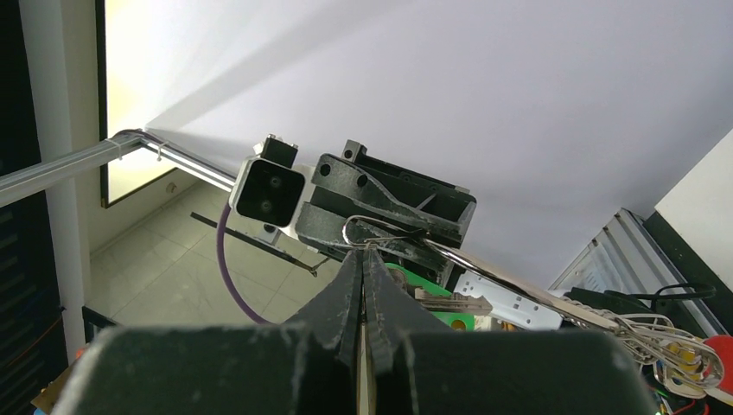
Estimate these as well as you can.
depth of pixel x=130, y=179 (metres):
2.718
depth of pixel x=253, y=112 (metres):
0.721
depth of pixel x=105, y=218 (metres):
2.693
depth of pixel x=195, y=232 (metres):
3.260
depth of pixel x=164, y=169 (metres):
3.034
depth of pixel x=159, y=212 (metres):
3.299
